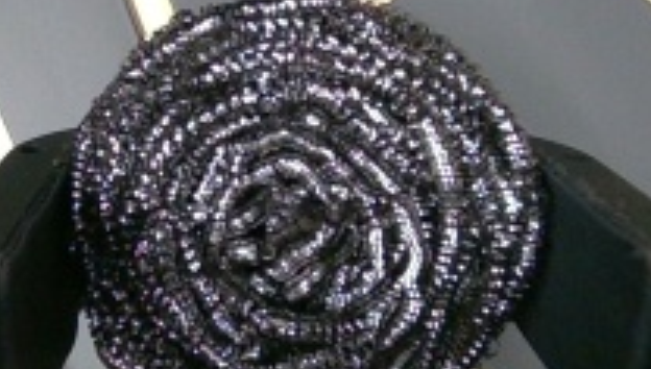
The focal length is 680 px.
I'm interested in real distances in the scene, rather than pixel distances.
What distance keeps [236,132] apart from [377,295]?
2.5 centimetres

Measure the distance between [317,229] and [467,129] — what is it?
0.068ft

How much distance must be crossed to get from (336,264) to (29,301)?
0.034 m

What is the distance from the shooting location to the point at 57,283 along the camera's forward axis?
3.10 inches

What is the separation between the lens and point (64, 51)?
0.417 ft

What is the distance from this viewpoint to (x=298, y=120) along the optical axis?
0.255 feet

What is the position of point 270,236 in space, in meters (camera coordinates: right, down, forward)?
(-0.006, 0.006, 0.079)

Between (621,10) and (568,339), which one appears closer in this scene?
(568,339)

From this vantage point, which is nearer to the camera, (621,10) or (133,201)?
(133,201)

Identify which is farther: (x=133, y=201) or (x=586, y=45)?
(x=586, y=45)

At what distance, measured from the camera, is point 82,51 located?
0.418ft

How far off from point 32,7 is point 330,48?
0.078 m

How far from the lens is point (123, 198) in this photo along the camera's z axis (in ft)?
0.257

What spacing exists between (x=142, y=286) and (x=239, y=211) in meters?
0.015

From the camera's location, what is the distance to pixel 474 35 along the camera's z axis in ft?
0.427

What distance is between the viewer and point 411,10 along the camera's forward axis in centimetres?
12.9

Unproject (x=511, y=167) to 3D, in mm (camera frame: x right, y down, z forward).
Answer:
(21, -2, 84)

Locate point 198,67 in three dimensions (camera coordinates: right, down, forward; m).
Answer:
(-0.015, -0.013, 0.076)

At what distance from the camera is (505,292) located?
8.6cm

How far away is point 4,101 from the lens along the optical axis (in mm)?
128

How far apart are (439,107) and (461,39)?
5.5 centimetres
